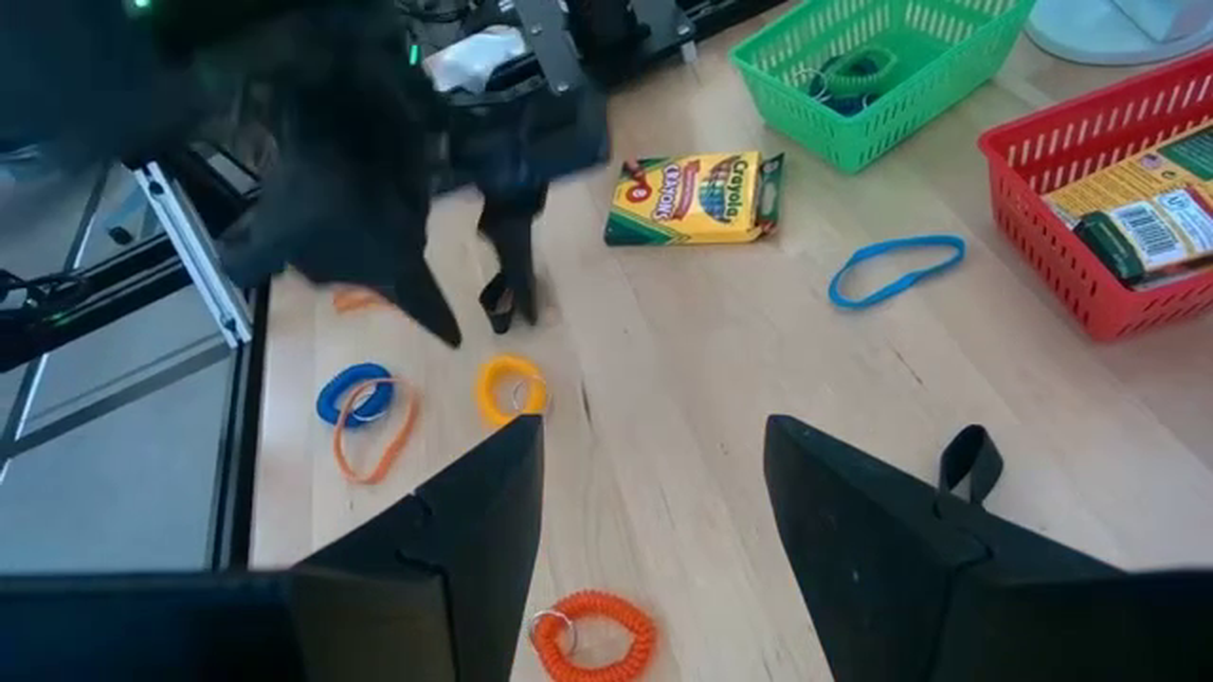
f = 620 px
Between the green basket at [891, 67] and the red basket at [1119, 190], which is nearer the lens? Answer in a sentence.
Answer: The red basket sits closer.
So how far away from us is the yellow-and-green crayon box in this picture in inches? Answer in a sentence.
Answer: I'd estimate 16.1 inches.
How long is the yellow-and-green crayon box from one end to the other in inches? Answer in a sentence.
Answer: I'd guess 4.3 inches.
